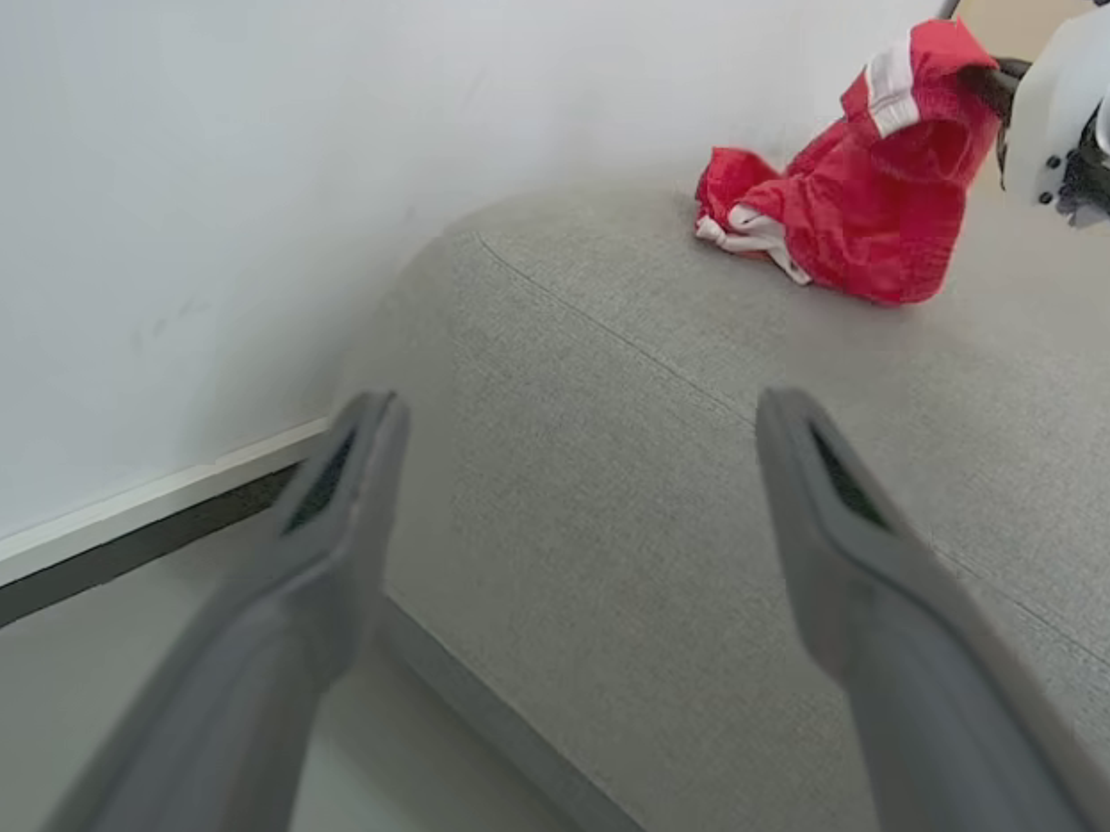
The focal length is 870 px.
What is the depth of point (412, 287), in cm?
51.2
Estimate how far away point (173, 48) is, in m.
0.44
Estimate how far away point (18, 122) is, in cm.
39.7
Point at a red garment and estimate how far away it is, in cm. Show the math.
Position in the image: (861, 195)
Edge pixels: (802, 284), (888, 51)
Span in the image = sqrt((888 - 802)^2 + (284 - 51)^2) = 248 px
Real span: about 13.2 cm
Depth = focal length * real span / span in the image = 870 * 13.2 / 248 = 46.3 cm
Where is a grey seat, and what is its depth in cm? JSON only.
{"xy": [677, 570], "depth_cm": 42.1}
